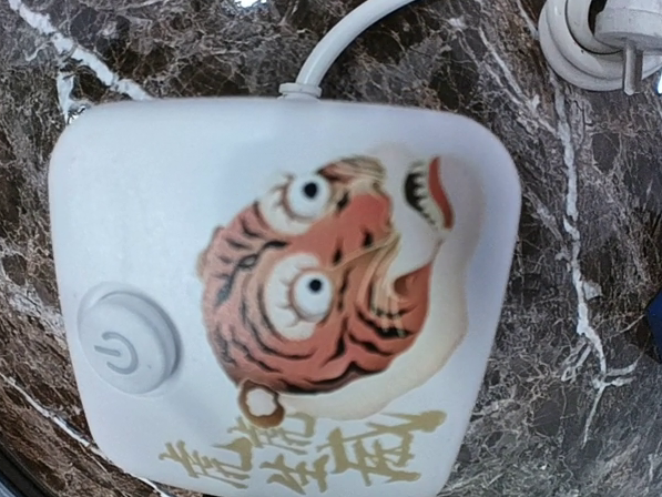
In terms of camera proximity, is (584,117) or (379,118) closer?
(379,118)

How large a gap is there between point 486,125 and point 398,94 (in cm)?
3.3

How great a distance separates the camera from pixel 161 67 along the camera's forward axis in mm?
113

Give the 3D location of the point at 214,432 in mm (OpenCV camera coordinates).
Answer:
(-15, 24, 43)

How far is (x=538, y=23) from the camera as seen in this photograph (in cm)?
11.0

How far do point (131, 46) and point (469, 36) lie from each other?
0.12 metres

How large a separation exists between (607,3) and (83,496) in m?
0.36

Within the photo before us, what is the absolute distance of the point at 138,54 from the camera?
11.1 centimetres

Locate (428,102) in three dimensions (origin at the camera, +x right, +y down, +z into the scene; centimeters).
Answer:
(3.3, -4.9, 11.8)

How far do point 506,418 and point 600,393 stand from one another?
0.06m

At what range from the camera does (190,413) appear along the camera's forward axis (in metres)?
0.04

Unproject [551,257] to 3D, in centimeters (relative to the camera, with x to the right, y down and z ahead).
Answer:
(8.8, 0.4, 13.4)

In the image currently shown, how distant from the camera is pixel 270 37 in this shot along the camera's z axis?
0.366ft

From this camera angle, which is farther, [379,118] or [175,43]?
[175,43]

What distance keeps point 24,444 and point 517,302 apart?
0.28 meters

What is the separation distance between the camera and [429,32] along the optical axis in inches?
4.40

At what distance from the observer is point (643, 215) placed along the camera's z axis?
130 mm

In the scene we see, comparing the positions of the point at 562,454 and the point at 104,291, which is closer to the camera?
the point at 104,291

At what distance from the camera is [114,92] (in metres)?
0.11

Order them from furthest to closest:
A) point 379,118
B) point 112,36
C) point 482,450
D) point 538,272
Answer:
point 482,450
point 538,272
point 112,36
point 379,118

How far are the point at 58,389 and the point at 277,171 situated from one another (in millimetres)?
188

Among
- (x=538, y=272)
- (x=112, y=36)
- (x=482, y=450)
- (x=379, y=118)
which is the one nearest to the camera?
(x=379, y=118)

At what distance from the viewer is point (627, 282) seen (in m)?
0.14
